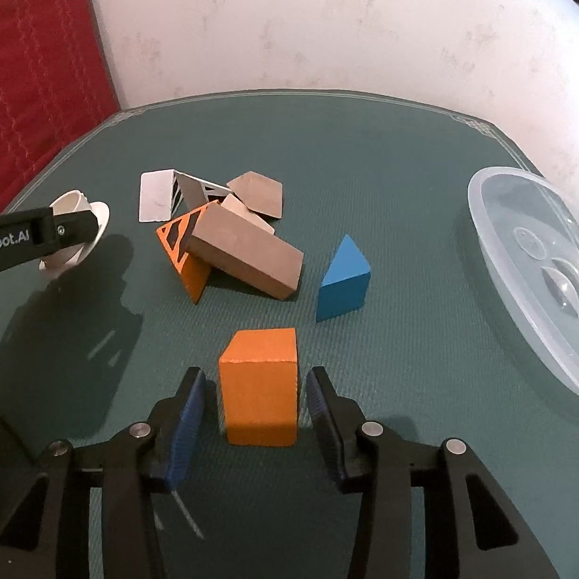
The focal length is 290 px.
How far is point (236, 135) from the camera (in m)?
0.30
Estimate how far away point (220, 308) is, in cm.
15.5
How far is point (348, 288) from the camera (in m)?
0.13
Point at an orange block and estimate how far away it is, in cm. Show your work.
Pixel: (260, 361)
Edges: (221, 390), (297, 386)
Size in the image = √((297 - 221)² + (390 - 386)²) = 76 px
Real size ≈ 2.9 cm
Depth = focal length · real size / size in the image = 290 · 2.9 / 76 = 11.1 cm
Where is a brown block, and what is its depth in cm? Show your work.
Pixel: (223, 240)
Edges: (195, 223), (298, 281)
Size in the image = √((298 - 195)² + (281 - 223)²) = 118 px
Real size ≈ 5.9 cm
Depth = focal length · real size / size in the image = 290 · 5.9 / 118 = 14.5 cm
